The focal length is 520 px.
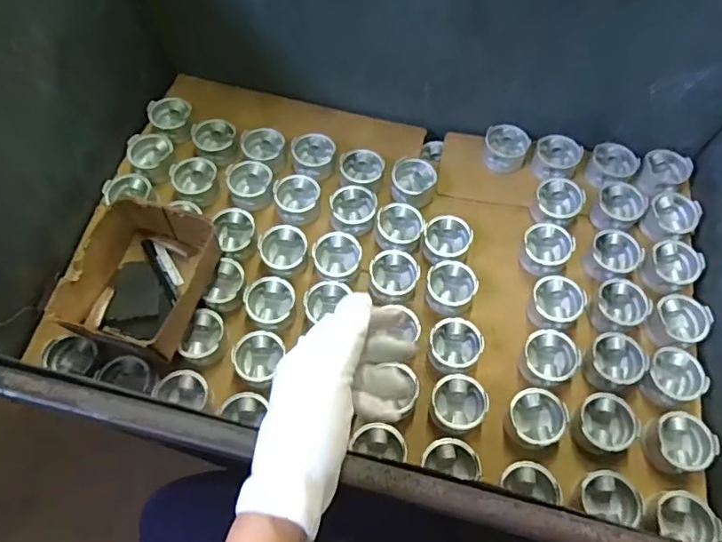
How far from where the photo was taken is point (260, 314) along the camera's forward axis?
82.1 centimetres

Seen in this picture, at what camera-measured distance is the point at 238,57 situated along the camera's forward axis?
3.339ft

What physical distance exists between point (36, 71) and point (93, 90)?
6.42 inches

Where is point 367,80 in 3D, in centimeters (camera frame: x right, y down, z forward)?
(1.2, -35.8, 97.4)

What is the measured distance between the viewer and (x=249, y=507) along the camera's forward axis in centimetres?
29.3

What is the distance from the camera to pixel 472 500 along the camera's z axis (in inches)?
14.06

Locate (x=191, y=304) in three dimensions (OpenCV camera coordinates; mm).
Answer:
(-254, 50, 777)

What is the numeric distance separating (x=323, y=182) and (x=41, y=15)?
19.00 inches

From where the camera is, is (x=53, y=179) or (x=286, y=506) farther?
(x=53, y=179)

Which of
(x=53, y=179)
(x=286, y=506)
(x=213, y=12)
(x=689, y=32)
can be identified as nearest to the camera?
(x=286, y=506)

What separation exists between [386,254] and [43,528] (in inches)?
32.94

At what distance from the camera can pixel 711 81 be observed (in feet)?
2.589

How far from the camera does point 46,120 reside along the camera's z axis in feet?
2.649

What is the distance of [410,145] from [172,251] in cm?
47.5

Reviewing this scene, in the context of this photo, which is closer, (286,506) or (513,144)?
(286,506)

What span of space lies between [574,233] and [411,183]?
0.295m

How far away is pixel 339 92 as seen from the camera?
1.014 meters

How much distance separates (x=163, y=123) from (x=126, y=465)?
2.260ft

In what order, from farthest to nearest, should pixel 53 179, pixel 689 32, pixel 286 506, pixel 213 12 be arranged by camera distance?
pixel 213 12
pixel 53 179
pixel 689 32
pixel 286 506

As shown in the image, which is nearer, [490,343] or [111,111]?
[490,343]

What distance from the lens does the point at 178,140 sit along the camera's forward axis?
982 millimetres

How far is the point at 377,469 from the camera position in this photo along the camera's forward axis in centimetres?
36.6

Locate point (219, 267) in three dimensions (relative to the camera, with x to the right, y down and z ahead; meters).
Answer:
(-0.229, -0.005, 0.843)
